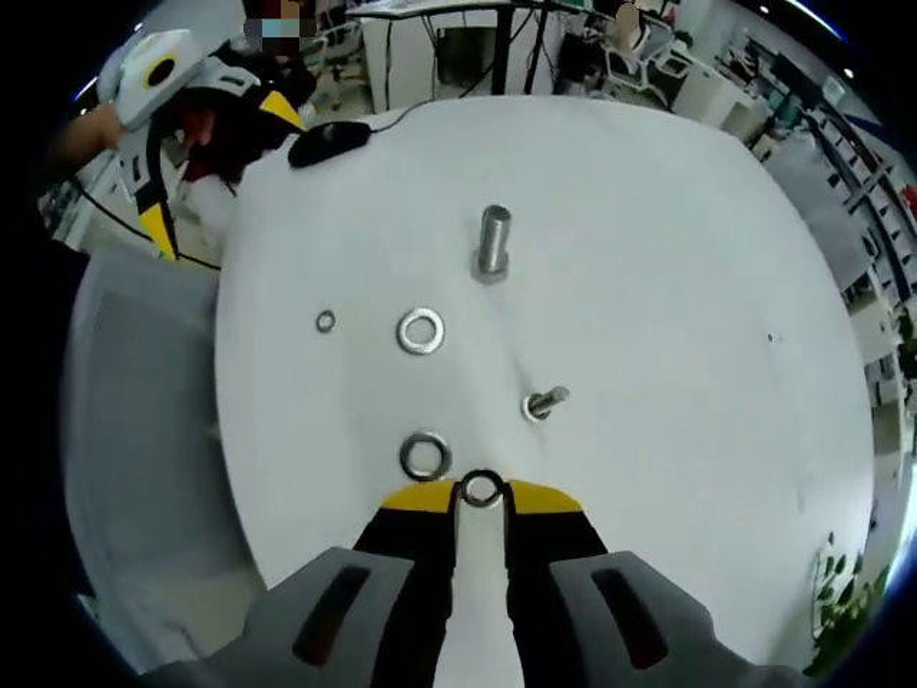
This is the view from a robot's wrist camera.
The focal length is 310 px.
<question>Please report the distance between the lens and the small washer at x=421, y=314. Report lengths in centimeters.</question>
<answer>22.3 cm</answer>
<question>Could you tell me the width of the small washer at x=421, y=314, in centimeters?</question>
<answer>3.4 cm</answer>
